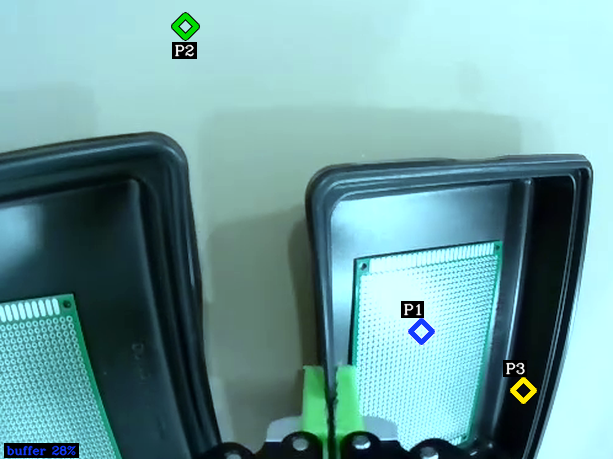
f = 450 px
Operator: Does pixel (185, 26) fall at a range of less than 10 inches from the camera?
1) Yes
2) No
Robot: 1)
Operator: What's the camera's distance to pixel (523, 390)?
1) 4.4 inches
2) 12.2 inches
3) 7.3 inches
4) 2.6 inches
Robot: 3)
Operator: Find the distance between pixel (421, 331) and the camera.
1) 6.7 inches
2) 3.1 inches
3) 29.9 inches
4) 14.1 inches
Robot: 1)
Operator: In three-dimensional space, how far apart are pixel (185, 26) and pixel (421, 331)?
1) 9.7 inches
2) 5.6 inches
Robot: 2)
